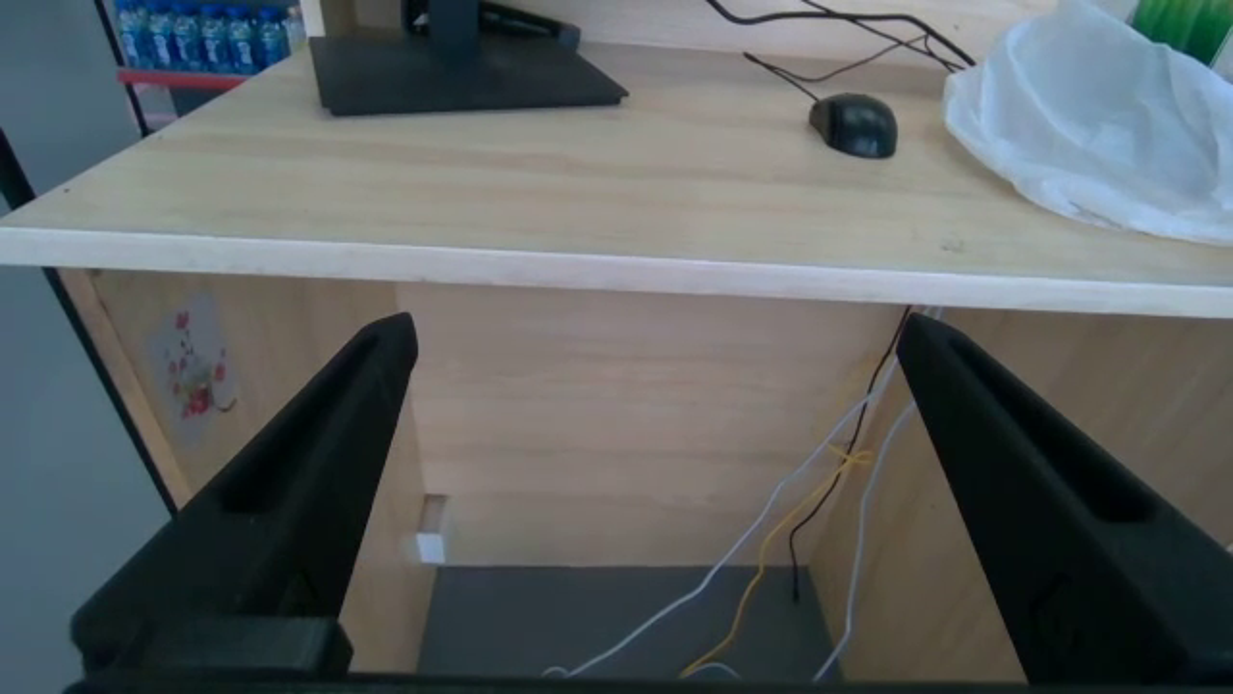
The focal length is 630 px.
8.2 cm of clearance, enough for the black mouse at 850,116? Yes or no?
yes
